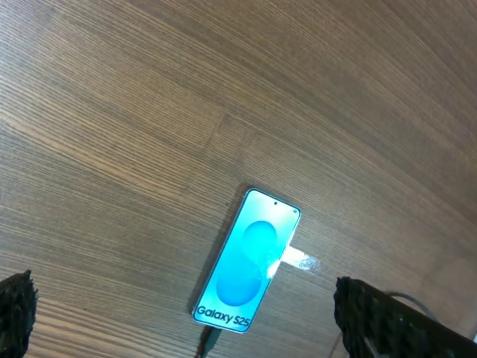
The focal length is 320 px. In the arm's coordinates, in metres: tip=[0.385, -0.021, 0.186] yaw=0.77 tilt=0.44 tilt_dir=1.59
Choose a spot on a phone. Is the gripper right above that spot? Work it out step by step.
Phone: at (266, 220)
Spot straight below the gripper: (120, 187)
Offset right in the image ≈ 0.145 m
Offset up in the image ≈ -0.039 m
Image right, in the arm's axes = (cos(yaw), sin(yaw)) = (cos(0.77), sin(0.77)) = (0.718, 0.696)
Image up, in the arm's axes = (-sin(yaw), cos(yaw)) = (-0.696, 0.718)
Move = offset right · image right + offset up · image up = 0.145 · (0.718, 0.696) + (-0.039) · (-0.696, 0.718) = (0.131, 0.073) m
Target = tip + move = (0.385, -0.021) + (0.131, 0.073) = (0.516, 0.052) m
Length of the move = √(0.131² + 0.073²) = 0.150 m
Lined up (within 0.02 m)? 0.150 ≥ 0.02, so no
